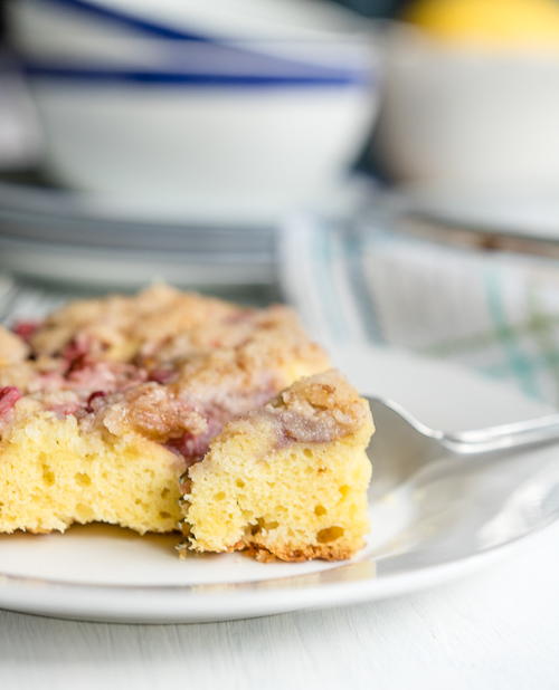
The longest side of the white bowl with blue rim at pixel (201, 132) is approximately 5.0 in.
Along the camera's viewing axis, the crumb cake at pixel (286, 476) is 14.8 in out.
